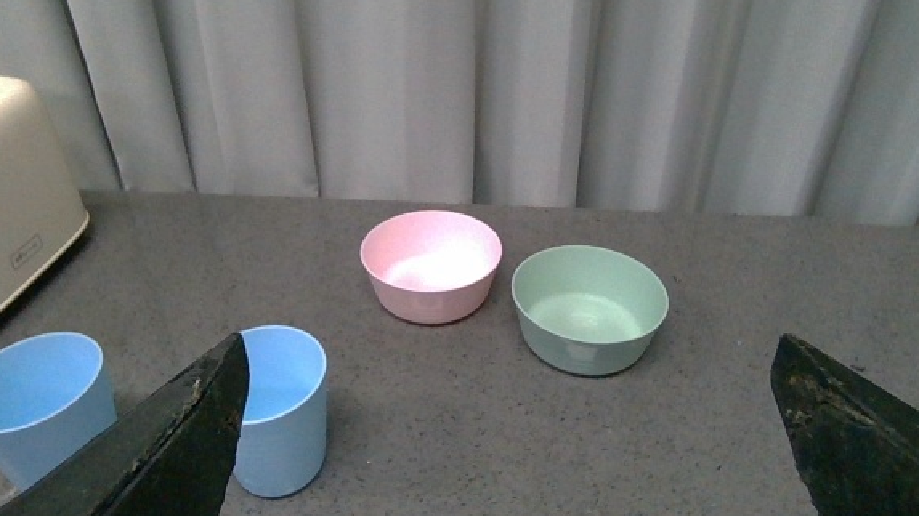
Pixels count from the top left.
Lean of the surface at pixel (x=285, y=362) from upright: 7 deg
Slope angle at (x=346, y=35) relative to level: 86 deg
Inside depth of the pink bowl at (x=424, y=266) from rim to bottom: 1.7 inches
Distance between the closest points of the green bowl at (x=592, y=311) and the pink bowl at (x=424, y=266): 0.7 inches
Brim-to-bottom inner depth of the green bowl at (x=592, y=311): 1.8 inches
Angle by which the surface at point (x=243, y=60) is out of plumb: 7 deg
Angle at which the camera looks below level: 35 deg
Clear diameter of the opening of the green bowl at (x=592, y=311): 4.5 inches
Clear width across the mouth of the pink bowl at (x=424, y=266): 4.5 inches
